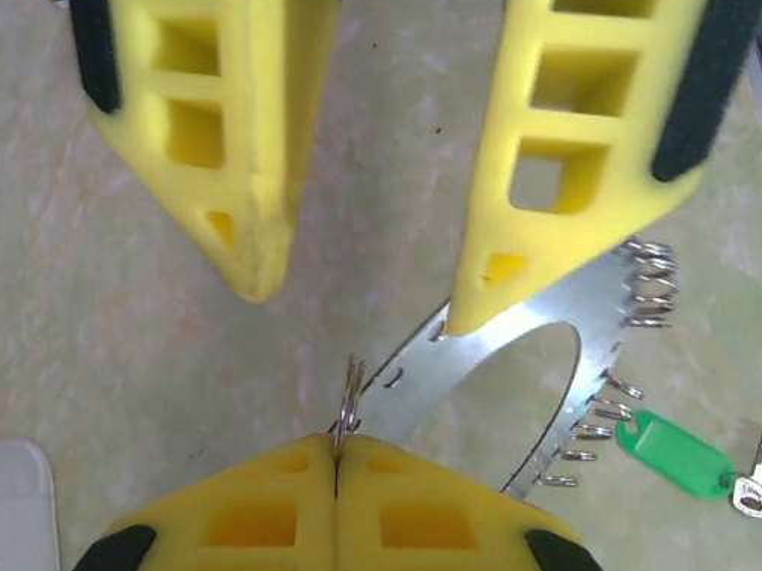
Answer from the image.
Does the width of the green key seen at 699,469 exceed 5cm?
no
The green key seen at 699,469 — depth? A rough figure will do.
26cm
